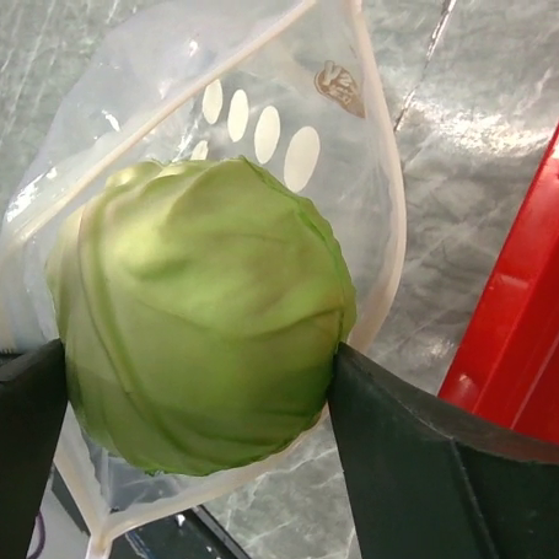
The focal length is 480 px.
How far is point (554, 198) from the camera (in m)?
0.14
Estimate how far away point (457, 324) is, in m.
0.24
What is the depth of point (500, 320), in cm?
15.6
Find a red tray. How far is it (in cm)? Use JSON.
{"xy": [521, 374], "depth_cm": 18.5}
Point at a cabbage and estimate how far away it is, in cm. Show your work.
Location: (199, 281)
Endpoints: (177, 163), (236, 466)
Apparent size = sqrt((236 - 177)^2 + (466 - 163)^2) = 309 px
True size ≈ 8.2 cm
Depth = focal length * true size / apparent size = 480 * 8.2 / 309 = 12.7 cm
